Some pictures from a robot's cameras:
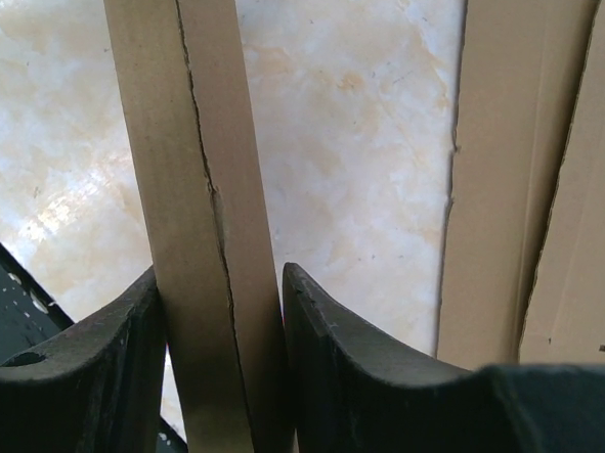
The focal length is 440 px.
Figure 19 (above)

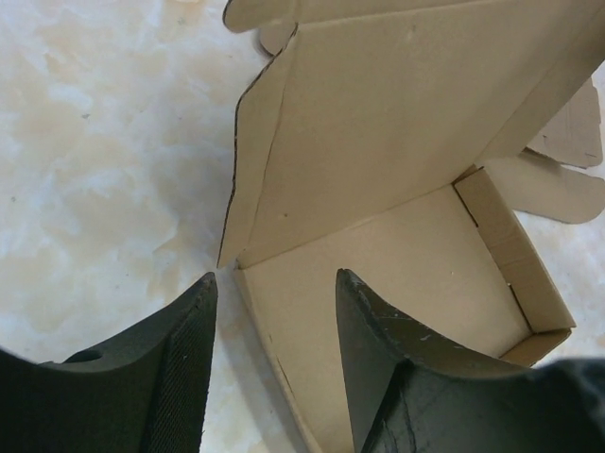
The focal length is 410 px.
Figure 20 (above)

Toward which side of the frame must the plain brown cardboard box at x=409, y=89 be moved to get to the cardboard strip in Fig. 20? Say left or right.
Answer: right
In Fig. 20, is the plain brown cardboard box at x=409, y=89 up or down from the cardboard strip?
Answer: up
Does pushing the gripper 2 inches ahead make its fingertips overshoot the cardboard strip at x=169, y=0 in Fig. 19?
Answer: yep
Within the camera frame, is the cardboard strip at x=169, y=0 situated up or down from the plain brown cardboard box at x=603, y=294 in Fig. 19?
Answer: up
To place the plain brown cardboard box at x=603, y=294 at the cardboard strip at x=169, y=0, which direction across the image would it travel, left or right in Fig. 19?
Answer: left
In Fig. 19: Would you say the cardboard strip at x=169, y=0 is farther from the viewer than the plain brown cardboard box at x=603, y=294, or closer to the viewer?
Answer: closer
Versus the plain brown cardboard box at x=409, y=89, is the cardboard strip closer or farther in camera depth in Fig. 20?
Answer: farther
